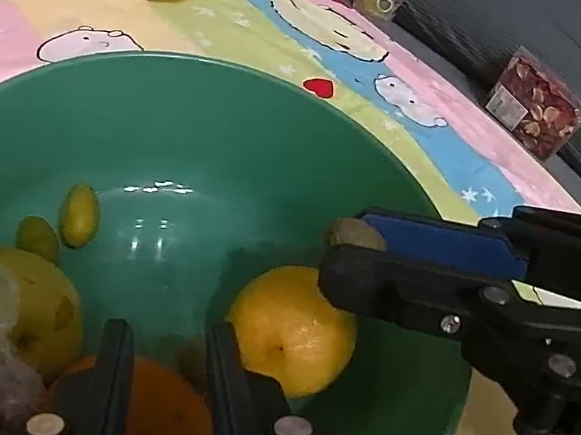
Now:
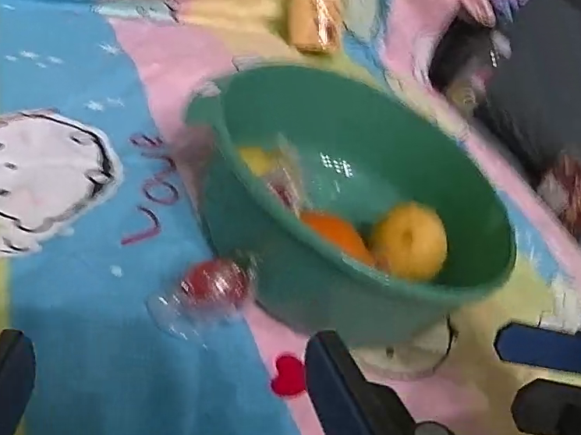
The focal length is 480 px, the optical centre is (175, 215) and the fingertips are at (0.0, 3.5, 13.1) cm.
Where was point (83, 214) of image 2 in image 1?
out of view
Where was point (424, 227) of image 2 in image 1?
[302, 331]
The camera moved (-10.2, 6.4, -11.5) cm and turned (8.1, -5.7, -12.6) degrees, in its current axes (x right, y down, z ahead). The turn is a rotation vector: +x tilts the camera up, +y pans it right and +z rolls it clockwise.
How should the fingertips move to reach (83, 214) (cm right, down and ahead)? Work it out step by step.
Match in image 1: out of view, so can't triangulate
Depth ≈ 26.6 cm
Right of the camera = (x - centre x) * depth / focal length = (83 - 175) * 26.6 / 480 = -5.1 cm
Down from the camera = (y - centre y) * depth / focal length = (214 - 215) * 26.6 / 480 = -0.1 cm
From the fingertips = (right, down, depth) - fingertips = (-5.1, -0.1, 26.6) - (0.0, 3.5, 13.1) = (-5.1, -3.6, 13.5) cm
Would closing now pinch that exact spot? no
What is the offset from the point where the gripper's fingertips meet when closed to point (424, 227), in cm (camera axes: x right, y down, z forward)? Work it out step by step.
Match in image 1: (302, 331)
Lens distortion: large, but it mostly cancels out here
Without the rotation = (302, 331) rotated by (-8.1, 5.7, 12.6) degrees = (323, 443)
Parallax in y = 443 - 227 = 216 px
Pixels from centre = 443 - 215 = 228 px
Depth = (focal length * move down - pixels from centre * move ahead) / parallax = (480 * 6.4 - 228 * (-11.5)) / 216 = (3072 - (-2622)) / 216 = 5694 / 216 = 26.4 cm
Right of the camera ≈ 15.2 cm
Down from the camera ≈ 0.7 cm
From the fingertips = (right, down, depth) - fingertips = (15.2, 0.7, 26.4) - (0.0, 3.5, 13.1) = (15.2, -2.8, 13.3) cm
Would closing now pinch that exact spot? no
